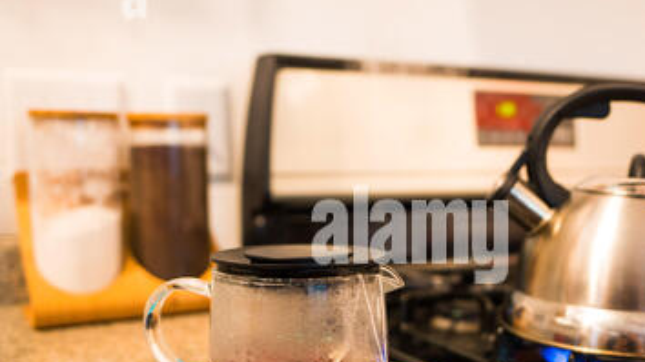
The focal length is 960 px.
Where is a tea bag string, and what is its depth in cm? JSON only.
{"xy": [376, 331], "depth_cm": 56.1}
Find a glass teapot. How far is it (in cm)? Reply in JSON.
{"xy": [288, 344], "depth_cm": 53.5}
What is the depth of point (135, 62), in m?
0.940
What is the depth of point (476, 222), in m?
1.025
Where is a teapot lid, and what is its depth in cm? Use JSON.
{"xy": [292, 261], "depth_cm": 53.0}
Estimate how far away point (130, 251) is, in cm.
88.3
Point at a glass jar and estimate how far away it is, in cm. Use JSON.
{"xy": [75, 197], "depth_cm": 84.0}
